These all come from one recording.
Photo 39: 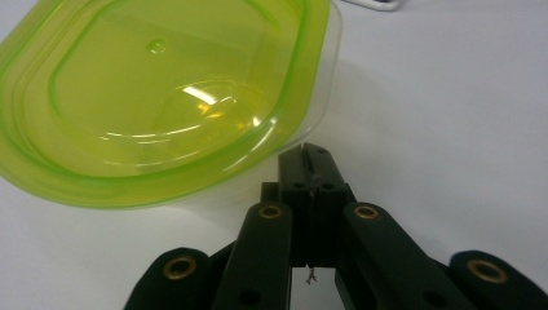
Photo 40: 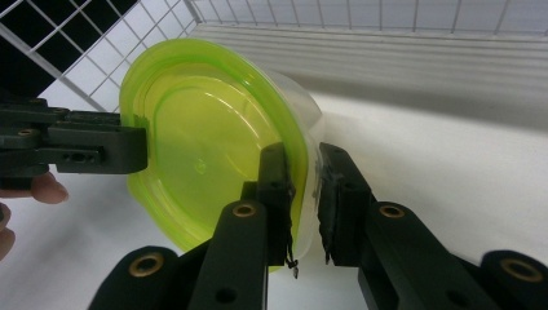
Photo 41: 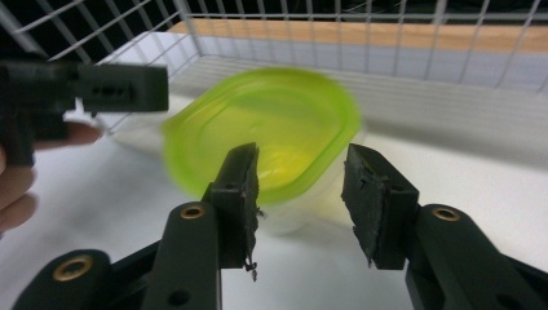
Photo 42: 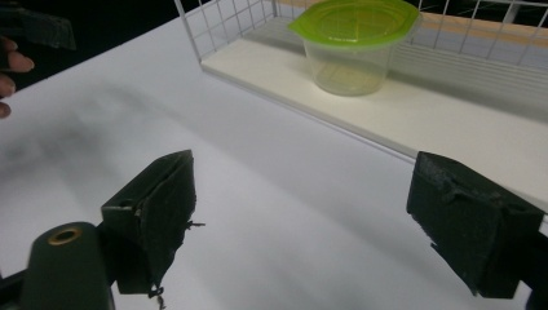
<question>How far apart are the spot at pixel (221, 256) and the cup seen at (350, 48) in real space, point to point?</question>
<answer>~0.184m</answer>
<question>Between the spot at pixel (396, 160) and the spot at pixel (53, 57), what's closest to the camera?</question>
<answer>The spot at pixel (396, 160)</answer>
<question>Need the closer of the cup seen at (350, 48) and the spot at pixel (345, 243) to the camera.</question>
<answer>The spot at pixel (345, 243)</answer>
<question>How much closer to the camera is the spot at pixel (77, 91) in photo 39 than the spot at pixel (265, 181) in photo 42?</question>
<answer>0.072m</answer>
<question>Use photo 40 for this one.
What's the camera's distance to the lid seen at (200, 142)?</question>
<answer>~0.133m</answer>
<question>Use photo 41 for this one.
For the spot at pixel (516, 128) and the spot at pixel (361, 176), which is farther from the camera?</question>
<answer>The spot at pixel (516, 128)</answer>
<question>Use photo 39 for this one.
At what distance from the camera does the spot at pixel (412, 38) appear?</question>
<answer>~0.154m</answer>
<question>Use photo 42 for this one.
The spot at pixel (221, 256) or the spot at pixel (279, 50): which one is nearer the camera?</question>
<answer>The spot at pixel (221, 256)</answer>
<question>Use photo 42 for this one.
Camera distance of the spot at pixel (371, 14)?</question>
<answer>~0.263m</answer>
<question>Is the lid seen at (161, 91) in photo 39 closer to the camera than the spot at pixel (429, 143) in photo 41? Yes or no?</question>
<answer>Yes</answer>
